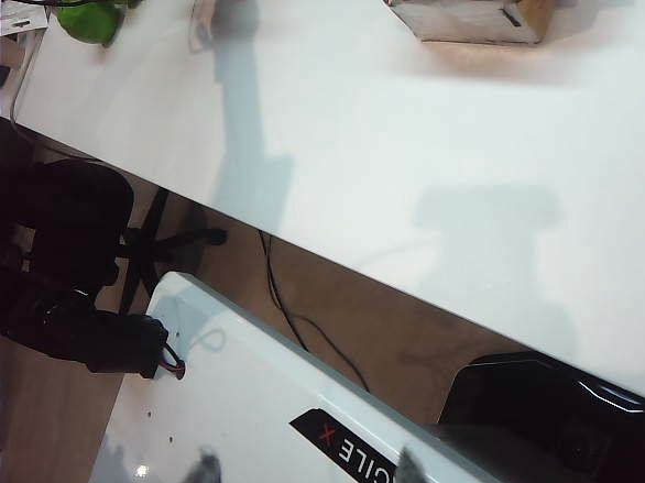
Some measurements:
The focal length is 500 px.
the box seen at (454,21) lateral offset from the jaws = 6.4 cm right.
forward gap from the jaw tips along the gripper's pointing direction to the box seen at (454,21) = 29.5 cm.
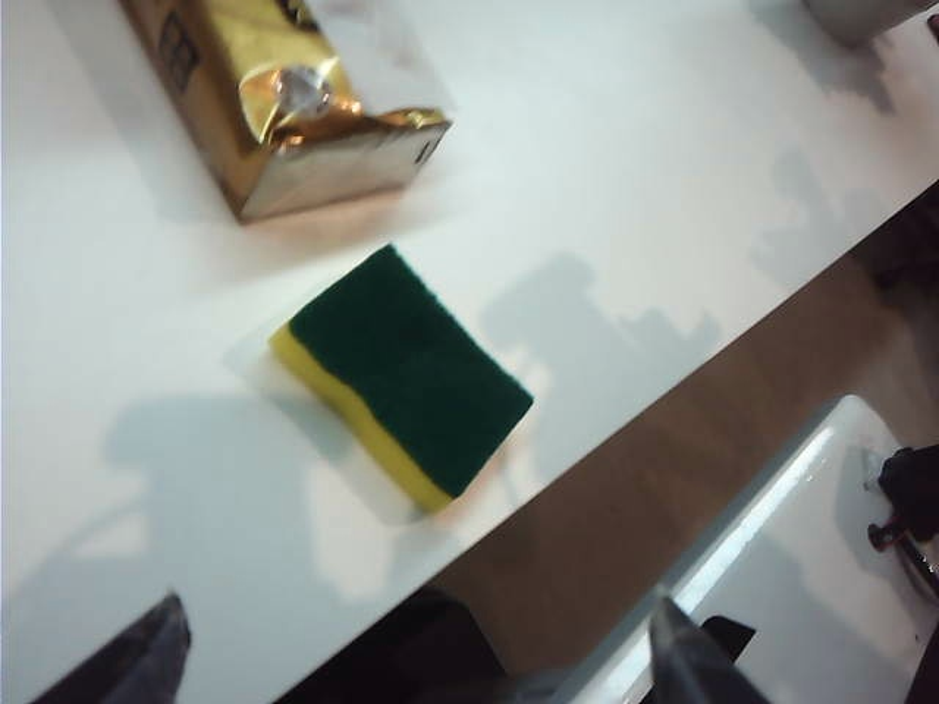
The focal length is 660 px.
the sponge seen at (383,352) lateral offset from the jaws = 3.5 cm left.
forward gap from the jaw tips along the gripper's pointing direction to the sponge seen at (383,352) = 18.5 cm.
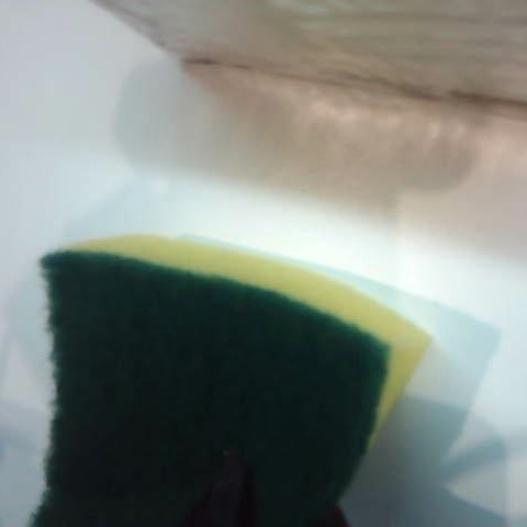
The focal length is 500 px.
the sponge seen at (199,351) lateral offset from the jaws = 1.9 cm left.
forward gap from the jaw tips along the gripper's pointing direction to the sponge seen at (199,351) = 2.1 cm.
